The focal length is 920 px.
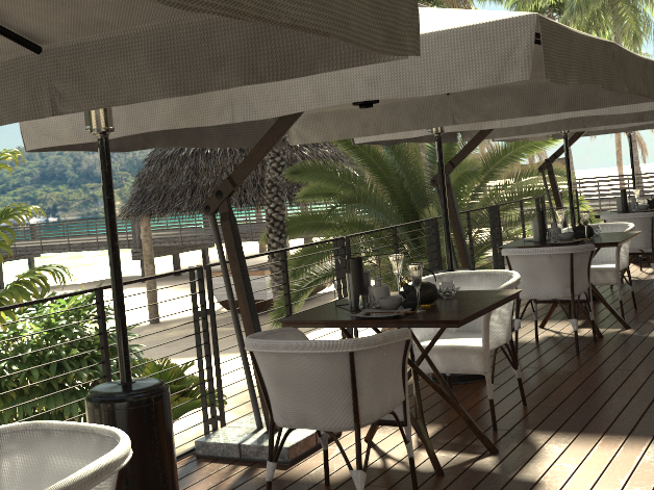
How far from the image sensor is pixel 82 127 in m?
3.93

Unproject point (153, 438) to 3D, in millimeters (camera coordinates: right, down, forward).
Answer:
(-615, 685, 3273)

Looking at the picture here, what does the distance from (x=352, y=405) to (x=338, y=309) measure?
1032mm

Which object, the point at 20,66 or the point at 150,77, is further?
the point at 20,66

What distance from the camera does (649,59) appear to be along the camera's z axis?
188 inches

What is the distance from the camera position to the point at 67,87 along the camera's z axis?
2.65m

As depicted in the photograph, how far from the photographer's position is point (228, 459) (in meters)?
4.86

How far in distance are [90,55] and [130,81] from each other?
0.17m

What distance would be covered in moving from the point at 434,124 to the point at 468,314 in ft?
6.06

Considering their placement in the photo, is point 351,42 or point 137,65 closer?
point 351,42

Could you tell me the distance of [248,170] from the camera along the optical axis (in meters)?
4.94

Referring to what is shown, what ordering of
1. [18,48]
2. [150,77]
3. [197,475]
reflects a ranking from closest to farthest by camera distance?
[150,77]
[18,48]
[197,475]

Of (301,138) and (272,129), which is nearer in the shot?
(272,129)

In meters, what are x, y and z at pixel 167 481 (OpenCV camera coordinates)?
(-0.57, 0.84, 3.32)

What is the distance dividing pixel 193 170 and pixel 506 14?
67.0 ft

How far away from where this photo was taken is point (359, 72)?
329cm

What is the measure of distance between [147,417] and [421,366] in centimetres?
223

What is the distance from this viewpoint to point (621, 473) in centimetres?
420

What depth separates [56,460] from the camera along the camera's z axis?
2.58m

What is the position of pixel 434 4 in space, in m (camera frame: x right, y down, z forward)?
(5.83, -13.05, 50.00)

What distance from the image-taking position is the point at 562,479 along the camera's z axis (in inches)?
165

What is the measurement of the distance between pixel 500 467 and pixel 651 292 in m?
5.59

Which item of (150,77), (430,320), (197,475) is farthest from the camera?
(197,475)
